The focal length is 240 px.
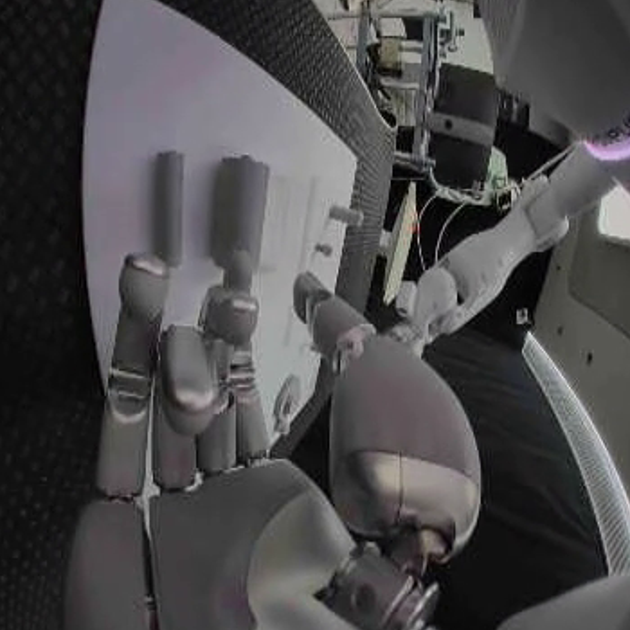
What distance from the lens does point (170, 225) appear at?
4.45 inches

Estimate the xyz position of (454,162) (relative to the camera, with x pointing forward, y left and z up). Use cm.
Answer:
(106.2, -73.3, 61.2)

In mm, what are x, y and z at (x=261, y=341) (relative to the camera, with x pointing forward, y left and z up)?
(252, 56, -22)

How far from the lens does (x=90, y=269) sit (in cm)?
8.3

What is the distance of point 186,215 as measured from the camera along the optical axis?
0.129m

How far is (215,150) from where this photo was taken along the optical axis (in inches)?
5.29

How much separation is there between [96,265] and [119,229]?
0.76 inches

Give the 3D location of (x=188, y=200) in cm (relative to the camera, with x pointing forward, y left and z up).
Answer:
(12.7, 7.6, 5.7)

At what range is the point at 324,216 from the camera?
0.305m

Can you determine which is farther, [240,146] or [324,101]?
[324,101]

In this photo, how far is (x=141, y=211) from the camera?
10.2cm

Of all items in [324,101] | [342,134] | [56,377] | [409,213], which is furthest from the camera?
[409,213]

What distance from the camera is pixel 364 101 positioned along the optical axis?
0.362 metres

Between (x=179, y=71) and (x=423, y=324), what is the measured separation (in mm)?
489

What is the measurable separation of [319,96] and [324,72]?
0.092 feet

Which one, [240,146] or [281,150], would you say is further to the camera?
[281,150]

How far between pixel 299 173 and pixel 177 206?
0.149m

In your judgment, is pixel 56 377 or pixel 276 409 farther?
pixel 276 409

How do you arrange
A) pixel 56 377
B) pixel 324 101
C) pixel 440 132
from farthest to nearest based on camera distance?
pixel 440 132, pixel 324 101, pixel 56 377

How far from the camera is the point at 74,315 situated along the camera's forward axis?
8.2 cm

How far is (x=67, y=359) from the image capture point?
0.081 meters

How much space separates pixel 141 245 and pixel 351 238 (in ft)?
1.316

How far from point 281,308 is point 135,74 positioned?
0.224m
